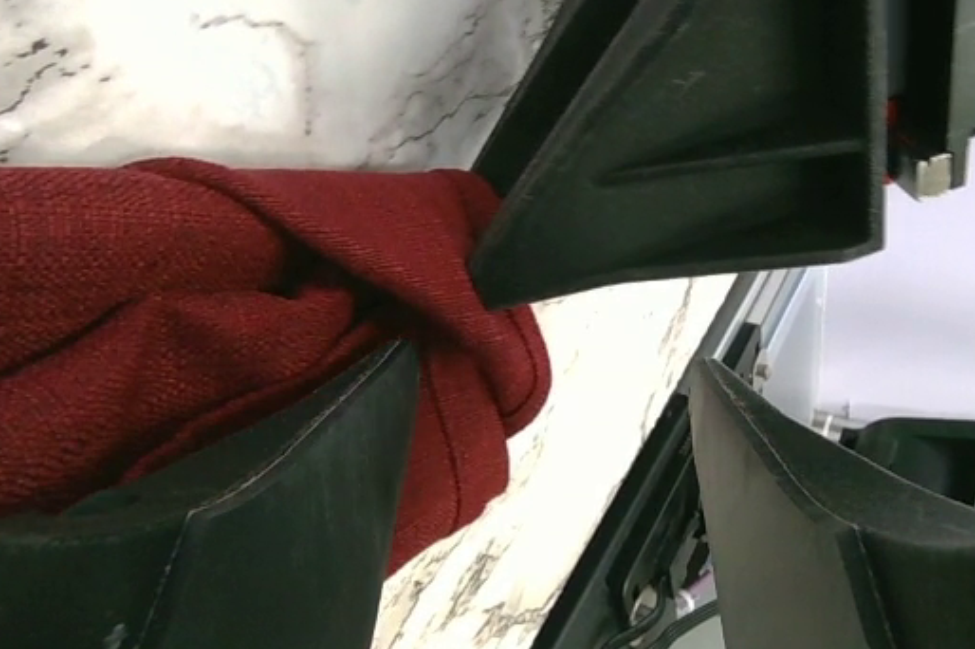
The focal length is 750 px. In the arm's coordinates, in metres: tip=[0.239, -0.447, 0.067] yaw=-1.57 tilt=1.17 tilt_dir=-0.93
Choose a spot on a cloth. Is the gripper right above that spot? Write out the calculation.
Cloth: pixel (164, 302)
Where the gripper would land: (474, 358)
Error right in the image ~ -0.055 m
Error up in the image ~ 0.026 m
Image right, in the arm's axes = (cos(yaw), sin(yaw)) = (cos(-1.57), sin(-1.57)) = (0.001, -1.000)
Image up, in the arm's axes = (-sin(yaw), cos(yaw)) = (1.000, 0.001)
Move = error right * image right + error up * image up = -0.055 * (0.001, -1.000) + 0.026 * (1.000, 0.001) = (0.026, 0.055) m
Goal = tip + move = (0.239, -0.447) + (0.026, 0.055) = (0.265, -0.392) m
Distance to move = sqrt(0.026**2 + 0.055**2) = 0.061 m
Lined up (within 0.02 m)? 0.061 >= 0.02, so no
